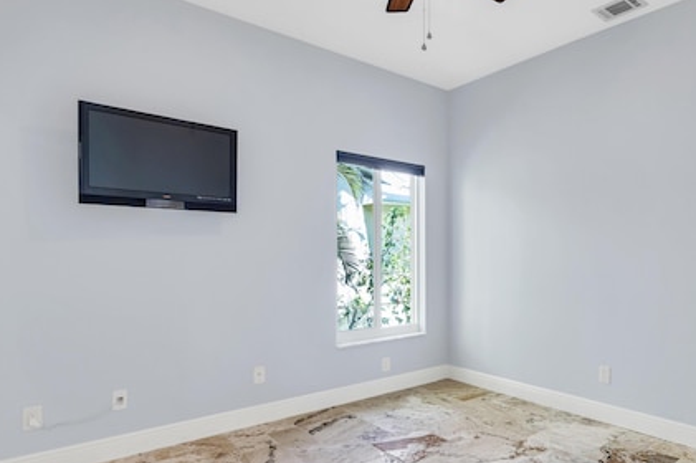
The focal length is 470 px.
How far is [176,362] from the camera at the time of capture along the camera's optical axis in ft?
10.3

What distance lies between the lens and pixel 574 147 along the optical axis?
3509 mm

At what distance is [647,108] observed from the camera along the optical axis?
3081 millimetres

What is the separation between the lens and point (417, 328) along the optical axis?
4433 mm

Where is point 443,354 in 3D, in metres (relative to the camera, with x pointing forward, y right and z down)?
(4.49, 0.95, 1.22)

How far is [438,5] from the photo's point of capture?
316 centimetres

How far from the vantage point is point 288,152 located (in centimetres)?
366

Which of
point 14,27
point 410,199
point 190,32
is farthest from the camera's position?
point 410,199

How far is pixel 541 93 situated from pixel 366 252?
1983 mm

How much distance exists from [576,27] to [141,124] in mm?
3006

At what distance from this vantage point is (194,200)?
10.5 ft

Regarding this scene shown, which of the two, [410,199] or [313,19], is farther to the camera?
[410,199]

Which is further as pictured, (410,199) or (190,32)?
(410,199)

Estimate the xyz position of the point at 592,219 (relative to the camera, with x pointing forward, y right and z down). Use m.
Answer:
(3.35, 1.84, -0.09)

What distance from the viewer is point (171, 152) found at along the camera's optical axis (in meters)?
3.11

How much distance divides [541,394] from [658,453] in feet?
3.35

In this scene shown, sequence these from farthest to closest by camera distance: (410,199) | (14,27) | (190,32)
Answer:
(410,199) > (190,32) > (14,27)

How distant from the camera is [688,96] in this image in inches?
113

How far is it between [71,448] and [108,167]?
1.60m

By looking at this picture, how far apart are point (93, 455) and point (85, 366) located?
520 millimetres

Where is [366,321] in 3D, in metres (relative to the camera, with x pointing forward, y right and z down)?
(4.16, 0.18, 0.81)

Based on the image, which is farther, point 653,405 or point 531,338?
point 531,338

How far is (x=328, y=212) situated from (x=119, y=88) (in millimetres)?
1594
